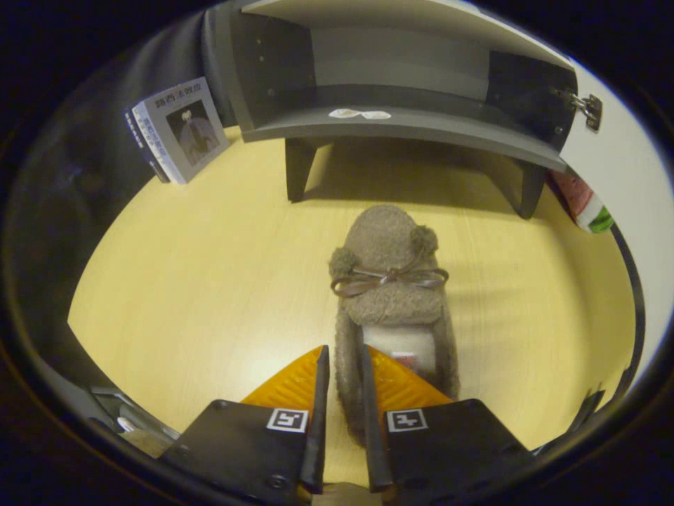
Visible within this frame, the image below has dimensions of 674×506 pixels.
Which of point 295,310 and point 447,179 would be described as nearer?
point 295,310

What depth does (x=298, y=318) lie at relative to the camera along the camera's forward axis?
7.74 inches

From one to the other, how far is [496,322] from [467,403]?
151 mm

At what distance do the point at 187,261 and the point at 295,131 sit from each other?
214 mm

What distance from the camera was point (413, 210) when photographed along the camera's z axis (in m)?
0.258

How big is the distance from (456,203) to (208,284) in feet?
1.039

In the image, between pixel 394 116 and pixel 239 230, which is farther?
pixel 239 230

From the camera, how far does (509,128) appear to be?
0.175 meters

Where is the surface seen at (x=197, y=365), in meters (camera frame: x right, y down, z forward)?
(-0.143, 0.126, 0.173)

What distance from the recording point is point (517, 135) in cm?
16.2

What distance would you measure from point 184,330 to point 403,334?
0.718ft

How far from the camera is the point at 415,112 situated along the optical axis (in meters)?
0.181

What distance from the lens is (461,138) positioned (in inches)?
5.81

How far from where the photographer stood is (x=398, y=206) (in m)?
0.263

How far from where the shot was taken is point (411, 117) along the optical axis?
168mm

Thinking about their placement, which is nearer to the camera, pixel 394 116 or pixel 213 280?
pixel 394 116

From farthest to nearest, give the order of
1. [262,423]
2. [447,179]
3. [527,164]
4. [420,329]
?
[447,179], [527,164], [420,329], [262,423]

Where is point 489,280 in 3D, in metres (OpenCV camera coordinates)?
(0.156, 0.031, 0.198)

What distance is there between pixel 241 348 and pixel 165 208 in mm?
330

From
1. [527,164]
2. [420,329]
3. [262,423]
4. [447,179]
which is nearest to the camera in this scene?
[262,423]

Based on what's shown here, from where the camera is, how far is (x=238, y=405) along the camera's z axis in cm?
6.6

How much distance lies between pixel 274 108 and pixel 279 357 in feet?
0.906

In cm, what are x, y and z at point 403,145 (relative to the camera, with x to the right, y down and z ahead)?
(11.2, -21.6, 35.0)
